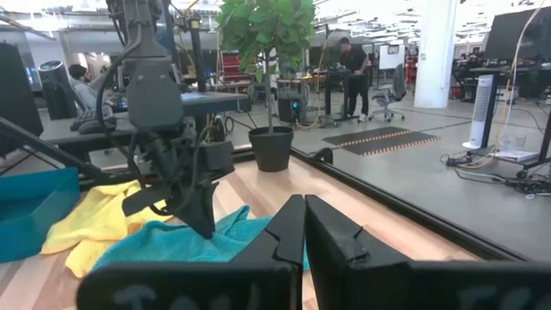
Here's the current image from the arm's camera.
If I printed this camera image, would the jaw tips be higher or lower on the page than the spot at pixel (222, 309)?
higher

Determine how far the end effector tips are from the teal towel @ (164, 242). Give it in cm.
37.9

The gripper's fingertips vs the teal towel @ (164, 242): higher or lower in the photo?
higher

